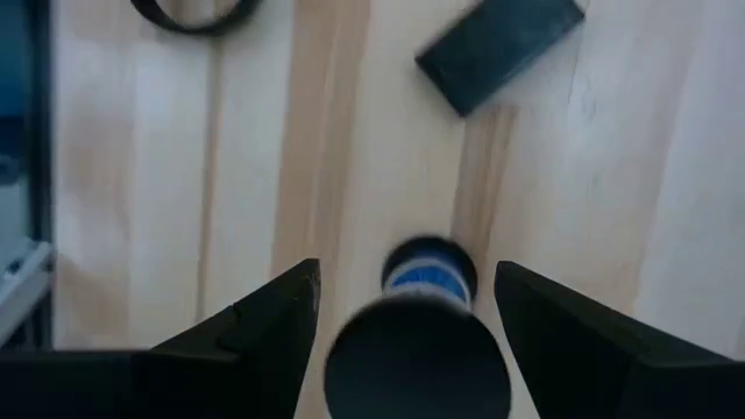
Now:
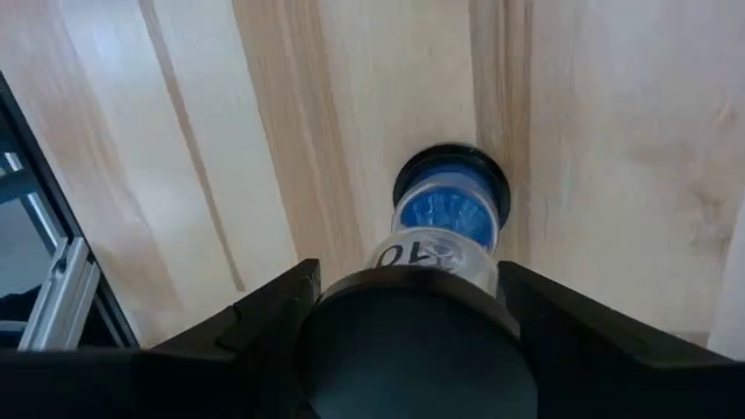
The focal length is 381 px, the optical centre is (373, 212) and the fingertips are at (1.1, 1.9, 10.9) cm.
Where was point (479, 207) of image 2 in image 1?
[457, 285]
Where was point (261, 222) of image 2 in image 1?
[245, 268]
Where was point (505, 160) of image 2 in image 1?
[473, 255]
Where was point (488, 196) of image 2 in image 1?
[463, 278]
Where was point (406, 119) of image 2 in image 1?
[399, 213]
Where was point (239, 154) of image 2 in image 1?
[248, 208]
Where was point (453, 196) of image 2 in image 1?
[438, 274]
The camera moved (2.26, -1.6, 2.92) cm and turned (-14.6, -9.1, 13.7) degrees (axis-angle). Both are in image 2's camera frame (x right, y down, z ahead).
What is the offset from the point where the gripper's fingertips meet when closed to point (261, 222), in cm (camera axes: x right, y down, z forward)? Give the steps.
Match in image 1: (245, 268)
Lens distortion: small
Corrected for the turn = (245, 268) rotated by (14.6, 9.1, -13.7) degrees = (315, 191)
Disparity in x = 315 - 261 = 54 px
Pixels from centre = 315 - 373 = -58 px
Depth = (focal length * move right - pixels from centre * move ahead) / disparity = (381 * 2.26 - (-58) * 2.92) / 54 = (861.06 - (-169.36)) / 54 = 1030.42 / 54 = 19.1 cm
Right of the camera = (x - centre x) * depth / focal length = (261 - 373) * 19.1 / 381 = -5.6 cm
Down from the camera = (y - centre y) * depth / focal length = (222 - 212) * 19.1 / 381 = 0.5 cm
From the fingertips = (right, down, depth) - fingertips = (-5.6, 0.5, 19.1) - (1.1, 1.9, 10.9) = (-6.7, -1.4, 8.2) cm
Would the fingertips close on that exact spot? no
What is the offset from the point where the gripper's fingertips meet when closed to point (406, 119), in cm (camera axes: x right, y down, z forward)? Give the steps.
Match in image 1: (399, 213)
Lens distortion: small
Corrected for the turn = (399, 213) rotated by (14.6, 9.1, -13.7) degrees = (450, 99)
Disparity in x = 450 - 406 = 44 px
Pixels from centre = 450 - 373 = 77 px
Depth = (focal length * move right - pixels from centre * move ahead) / disparity = (381 * 2.26 - 77 * 2.92) / 44 = (861.06 - 224.84) / 44 = 636.22 / 44 = 14.5 cm
Right of the camera = (x - centre x) * depth / focal length = (406 - 373) * 14.5 / 381 = 1.3 cm
Down from the camera = (y - centre y) * depth / focal length = (119 - 212) * 14.5 / 381 = -3.5 cm
From the fingertips = (right, down, depth) - fingertips = (1.3, -3.5, 14.5) - (1.1, 1.9, 10.9) = (0.2, -5.4, 3.6) cm
Would the fingertips close on that exact spot? no
